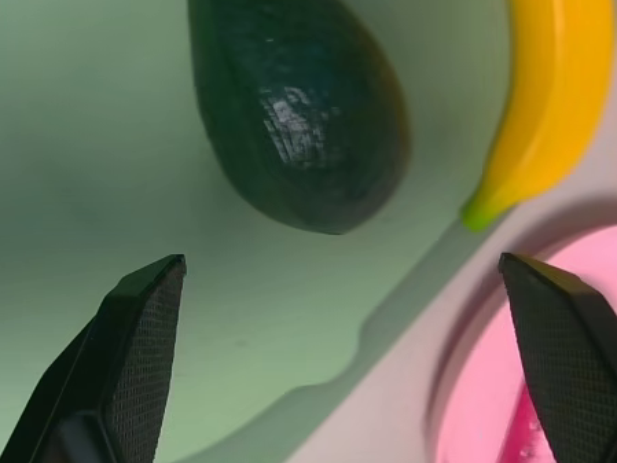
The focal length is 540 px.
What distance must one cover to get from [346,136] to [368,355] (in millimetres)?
113

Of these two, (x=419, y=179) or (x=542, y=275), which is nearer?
(x=542, y=275)

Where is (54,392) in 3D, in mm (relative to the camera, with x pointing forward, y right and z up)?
(79, -38, -24)

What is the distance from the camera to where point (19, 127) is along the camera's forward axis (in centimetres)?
16.1

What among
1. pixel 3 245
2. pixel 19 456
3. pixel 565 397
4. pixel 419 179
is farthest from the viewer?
pixel 419 179

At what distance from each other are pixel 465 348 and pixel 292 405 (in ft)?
0.288

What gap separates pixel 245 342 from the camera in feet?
0.687

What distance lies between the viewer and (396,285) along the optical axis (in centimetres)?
23.3

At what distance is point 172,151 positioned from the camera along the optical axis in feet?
0.597

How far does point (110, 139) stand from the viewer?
0.567 feet

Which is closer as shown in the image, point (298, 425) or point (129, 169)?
point (129, 169)

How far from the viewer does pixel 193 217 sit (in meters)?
0.190

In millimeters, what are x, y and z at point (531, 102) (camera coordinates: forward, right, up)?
(228, 93, 54)

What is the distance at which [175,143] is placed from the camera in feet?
0.597

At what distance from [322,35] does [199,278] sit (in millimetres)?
94

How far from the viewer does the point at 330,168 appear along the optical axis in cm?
15.9

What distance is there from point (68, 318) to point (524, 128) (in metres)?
0.194

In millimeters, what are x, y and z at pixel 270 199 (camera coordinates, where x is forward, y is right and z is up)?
(168, -12, 10)

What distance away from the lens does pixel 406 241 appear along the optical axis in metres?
0.230

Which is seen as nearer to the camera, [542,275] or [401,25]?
[542,275]

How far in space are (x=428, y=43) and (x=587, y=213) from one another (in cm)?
12.8

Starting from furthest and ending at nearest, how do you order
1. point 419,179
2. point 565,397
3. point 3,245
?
1. point 419,179
2. point 3,245
3. point 565,397

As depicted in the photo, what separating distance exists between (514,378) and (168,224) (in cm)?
19.0
